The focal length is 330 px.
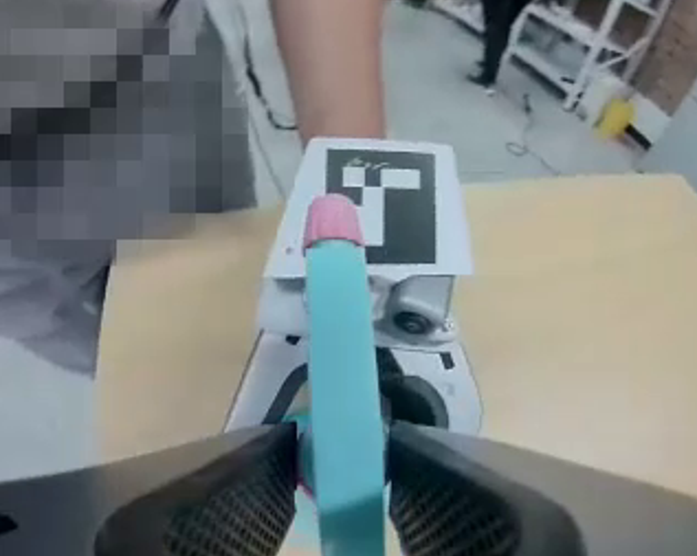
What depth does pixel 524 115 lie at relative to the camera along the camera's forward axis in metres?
2.140

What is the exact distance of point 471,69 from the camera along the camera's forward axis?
2503 millimetres

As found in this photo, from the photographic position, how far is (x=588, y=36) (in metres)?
1.863

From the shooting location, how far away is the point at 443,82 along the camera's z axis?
7.652 feet

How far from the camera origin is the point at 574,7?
212.7 cm

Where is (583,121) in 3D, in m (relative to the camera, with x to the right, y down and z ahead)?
(1.873, -1.229, 2.177)

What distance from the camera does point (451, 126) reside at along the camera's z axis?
1999 millimetres

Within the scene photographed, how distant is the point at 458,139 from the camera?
75.90 inches

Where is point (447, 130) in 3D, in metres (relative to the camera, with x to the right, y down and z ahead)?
(0.633, -0.937, 1.968)

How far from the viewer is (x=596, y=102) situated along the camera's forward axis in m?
2.019

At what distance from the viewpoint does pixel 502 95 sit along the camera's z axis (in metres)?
2.278
